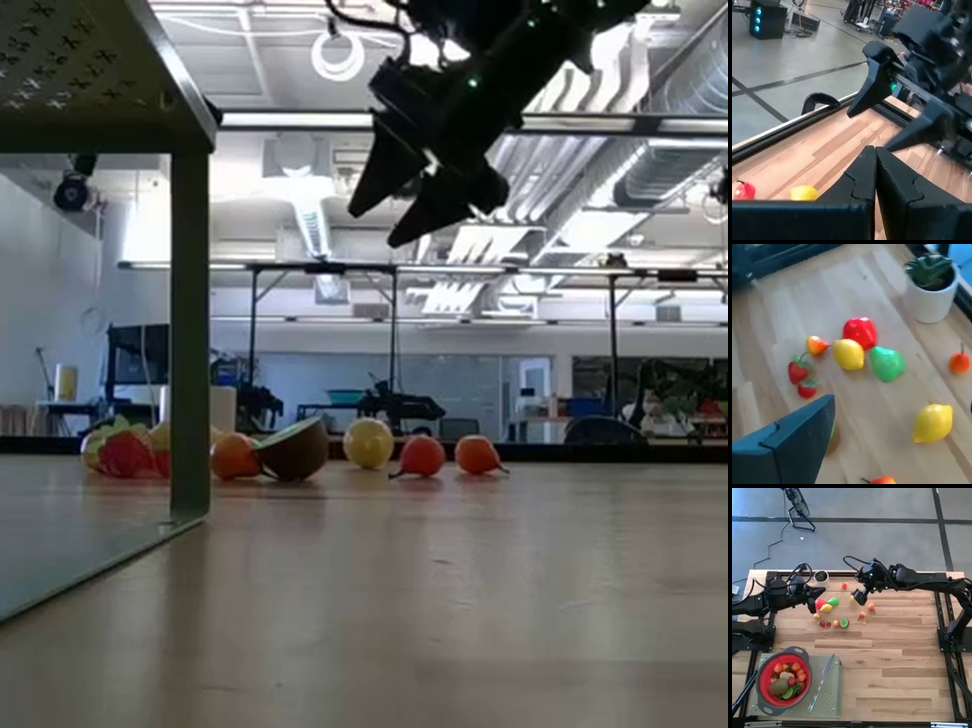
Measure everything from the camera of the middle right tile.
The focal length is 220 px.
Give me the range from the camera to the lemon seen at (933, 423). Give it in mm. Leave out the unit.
240
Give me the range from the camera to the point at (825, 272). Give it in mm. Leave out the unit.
448
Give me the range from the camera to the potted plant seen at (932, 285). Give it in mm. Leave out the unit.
295
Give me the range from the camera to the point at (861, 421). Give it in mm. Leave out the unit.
304
